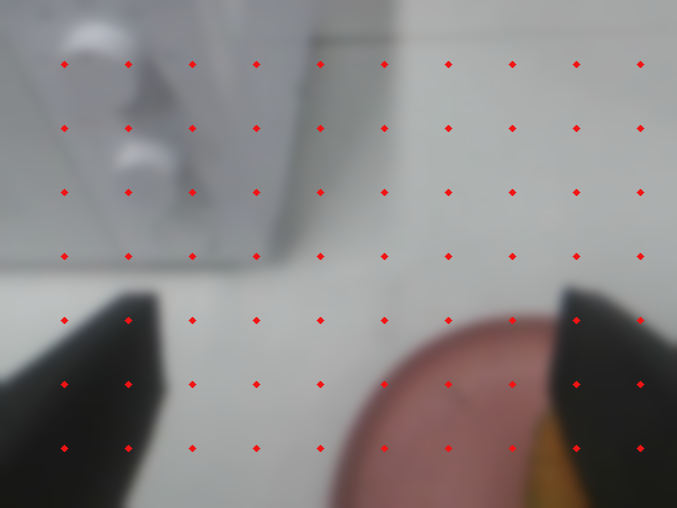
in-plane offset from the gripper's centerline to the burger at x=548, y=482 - 0.080 m to the right / 0.151 m down.
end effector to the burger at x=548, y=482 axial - 0.117 m.
